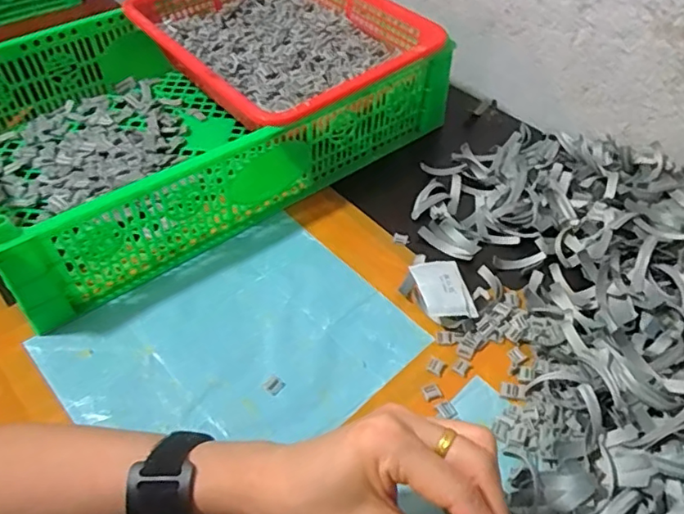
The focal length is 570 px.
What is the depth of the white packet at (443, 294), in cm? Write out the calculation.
Edge pixels: (409, 266), (479, 316)
Actual span ≈ 7.1 cm
Span in the image = √((479 − 409)² + (316 − 266)²) = 86 px
Depth = focal length × actual span ÷ span in the image = 570 × 7.1 ÷ 86 = 47.1 cm
